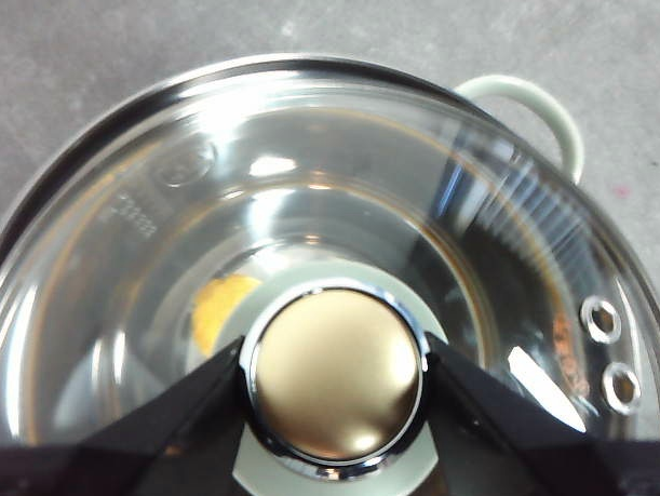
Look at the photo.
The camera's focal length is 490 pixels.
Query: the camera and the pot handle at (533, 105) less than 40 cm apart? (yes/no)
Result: yes
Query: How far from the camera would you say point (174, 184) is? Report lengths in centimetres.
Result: 17.9
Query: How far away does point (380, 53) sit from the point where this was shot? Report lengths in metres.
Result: 0.361
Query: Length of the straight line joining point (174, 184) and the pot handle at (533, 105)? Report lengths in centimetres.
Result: 16.7
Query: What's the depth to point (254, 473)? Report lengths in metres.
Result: 0.114
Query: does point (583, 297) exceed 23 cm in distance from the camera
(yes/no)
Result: no
